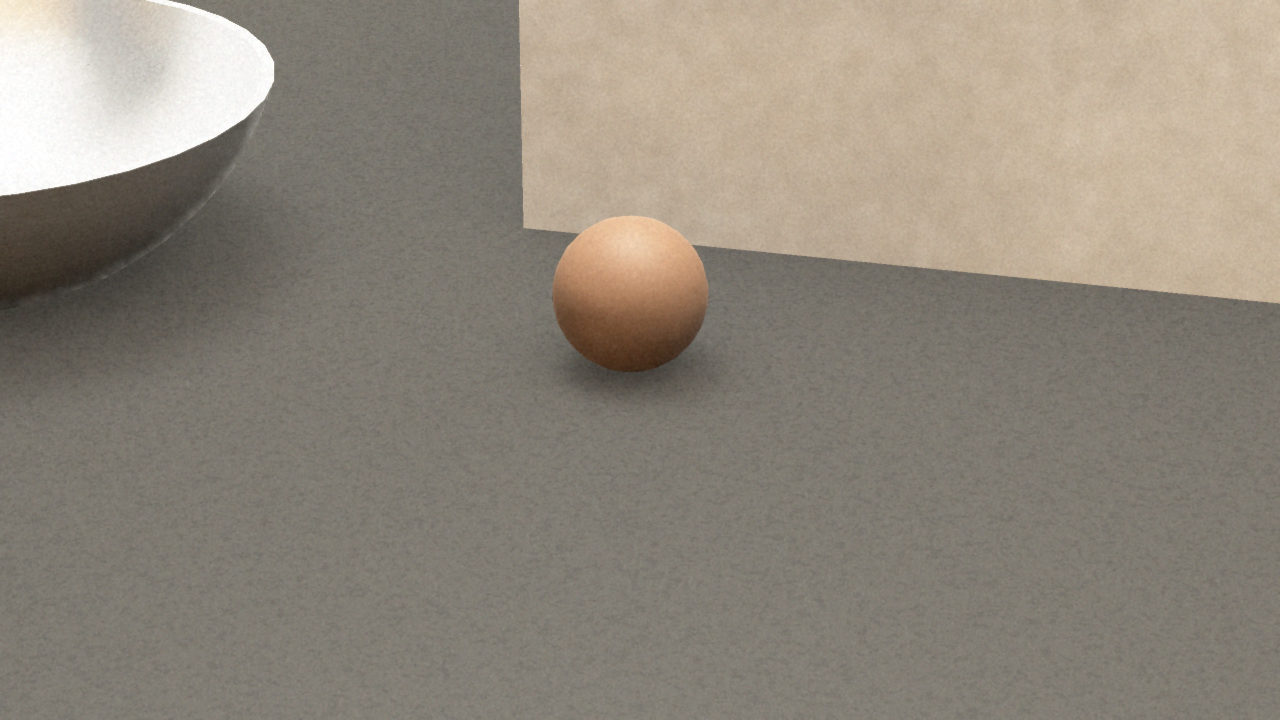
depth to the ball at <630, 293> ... 66.3 cm
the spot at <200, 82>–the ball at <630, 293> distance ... 17.0 cm
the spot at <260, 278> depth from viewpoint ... 73.6 cm
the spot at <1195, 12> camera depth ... 69.5 cm
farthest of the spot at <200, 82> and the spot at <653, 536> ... The spot at <200, 82>
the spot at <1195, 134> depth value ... 70.8 cm
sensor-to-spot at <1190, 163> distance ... 71.1 cm
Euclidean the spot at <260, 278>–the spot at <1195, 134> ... 23.6 cm
